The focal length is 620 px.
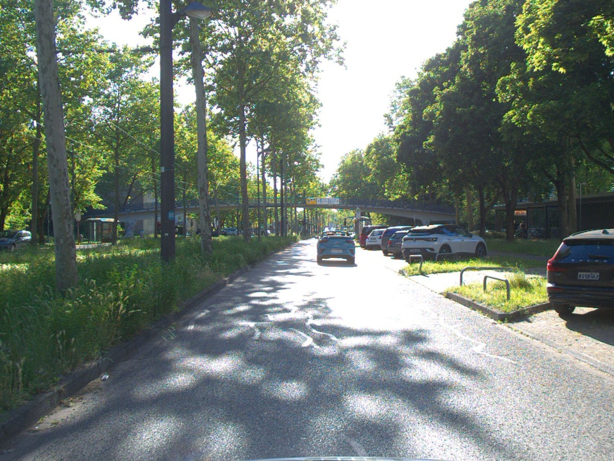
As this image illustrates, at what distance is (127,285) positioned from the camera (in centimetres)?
821

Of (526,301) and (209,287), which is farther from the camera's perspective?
(209,287)

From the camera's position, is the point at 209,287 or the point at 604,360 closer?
the point at 604,360

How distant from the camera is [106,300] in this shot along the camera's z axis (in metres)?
7.84

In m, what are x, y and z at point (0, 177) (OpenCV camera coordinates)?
(-24.51, -4.03, 50.07)

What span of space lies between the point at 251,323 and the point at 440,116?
25.9 meters

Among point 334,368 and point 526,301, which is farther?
point 526,301

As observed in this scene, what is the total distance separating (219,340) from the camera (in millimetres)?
8632

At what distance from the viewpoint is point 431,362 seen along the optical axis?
7233 millimetres

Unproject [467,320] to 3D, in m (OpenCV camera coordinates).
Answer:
(2.80, 1.49, 10.77)

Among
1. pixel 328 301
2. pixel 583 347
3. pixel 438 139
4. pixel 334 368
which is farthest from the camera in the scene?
pixel 438 139

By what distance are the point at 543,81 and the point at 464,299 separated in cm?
1262

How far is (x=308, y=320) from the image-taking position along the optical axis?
10482 millimetres

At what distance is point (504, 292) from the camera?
1250 centimetres

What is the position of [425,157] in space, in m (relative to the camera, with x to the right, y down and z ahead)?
(7.78, -4.56, 40.35)

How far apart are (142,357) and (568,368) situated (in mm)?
4957

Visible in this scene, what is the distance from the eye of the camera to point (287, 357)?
750 centimetres

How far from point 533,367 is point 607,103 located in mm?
18763

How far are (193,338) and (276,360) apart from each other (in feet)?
6.16

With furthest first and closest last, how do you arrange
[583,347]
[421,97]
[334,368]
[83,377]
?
[421,97] > [583,347] > [334,368] > [83,377]

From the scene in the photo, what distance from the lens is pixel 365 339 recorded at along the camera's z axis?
877 centimetres

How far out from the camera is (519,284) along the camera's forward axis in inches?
536

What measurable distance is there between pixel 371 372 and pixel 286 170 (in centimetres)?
6496
